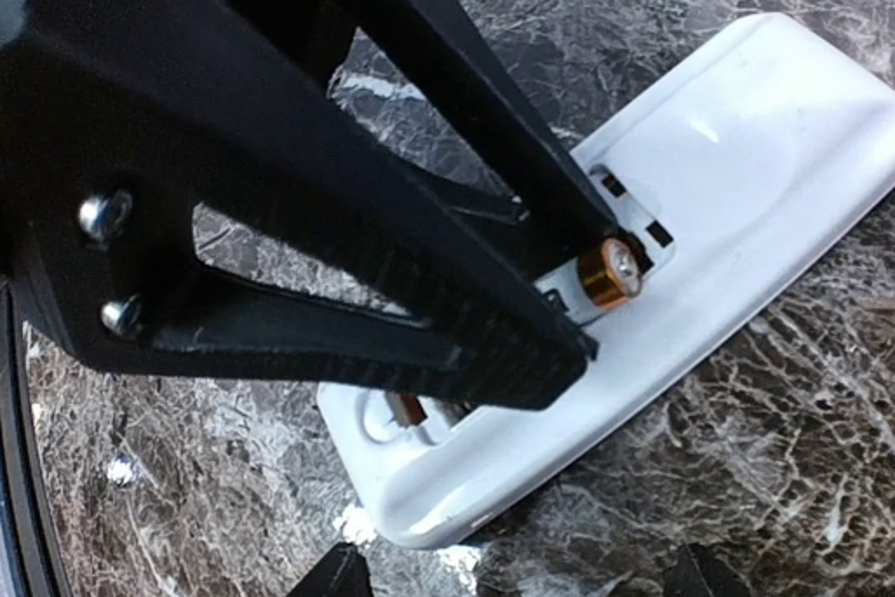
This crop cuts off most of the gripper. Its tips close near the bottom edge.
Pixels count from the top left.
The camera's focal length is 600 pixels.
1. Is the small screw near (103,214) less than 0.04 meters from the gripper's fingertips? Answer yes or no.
no
